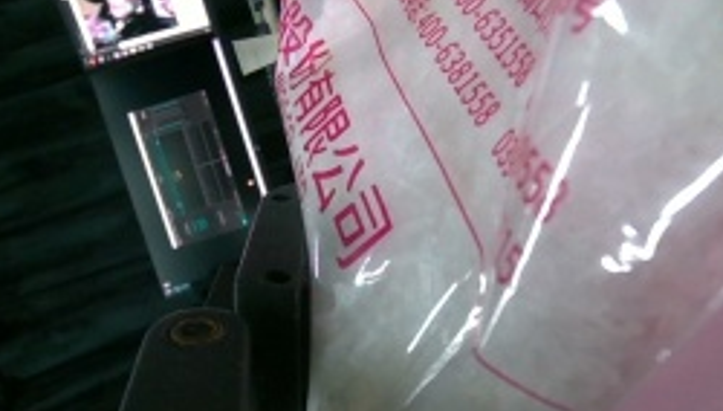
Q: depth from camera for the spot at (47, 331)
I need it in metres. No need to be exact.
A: ~2.45m
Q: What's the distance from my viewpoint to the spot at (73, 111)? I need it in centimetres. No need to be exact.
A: ~235cm
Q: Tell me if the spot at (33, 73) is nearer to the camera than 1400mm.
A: No
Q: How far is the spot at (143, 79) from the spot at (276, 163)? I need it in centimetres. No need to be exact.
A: ~45cm
